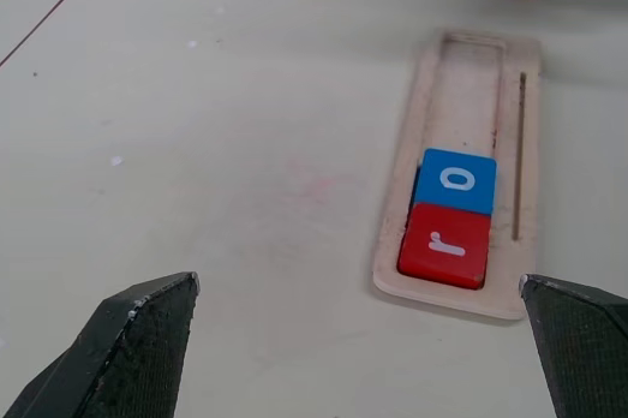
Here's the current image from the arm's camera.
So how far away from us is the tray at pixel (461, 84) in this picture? I'd estimate 23.3 centimeters.
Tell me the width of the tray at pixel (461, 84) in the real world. Best guess: 6.2 centimeters.
